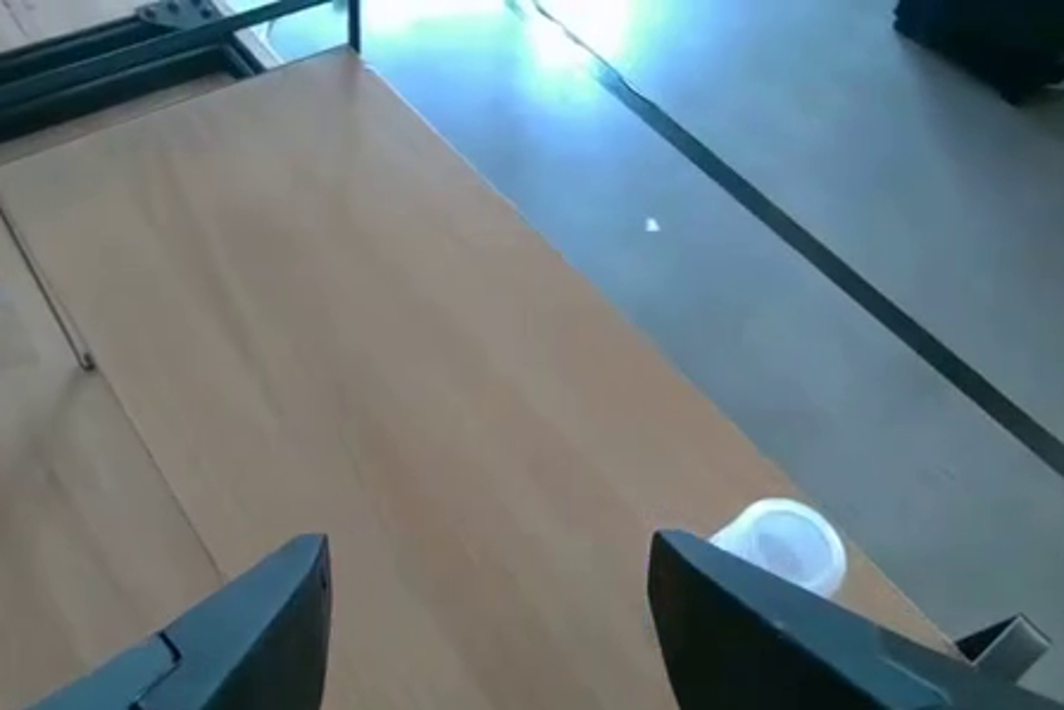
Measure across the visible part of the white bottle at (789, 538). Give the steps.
True span ≈ 3.2 cm
Edges: (739, 515), (846, 566)
Span in pixels = √((846 - 739)² + (566 - 515)²) = 119 px
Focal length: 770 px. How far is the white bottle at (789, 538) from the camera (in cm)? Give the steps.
Distance = focal length × true span / span in pixels = 770 × 3.2 / 119 = 20.7 cm
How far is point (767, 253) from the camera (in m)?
1.75
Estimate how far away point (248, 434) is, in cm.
28.8
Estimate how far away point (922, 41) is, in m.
2.25
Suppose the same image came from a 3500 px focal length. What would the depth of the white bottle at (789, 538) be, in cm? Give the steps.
Distance = focal length × true span / span in pixels = 3500 × 3.2 / 119 = 94.1 cm
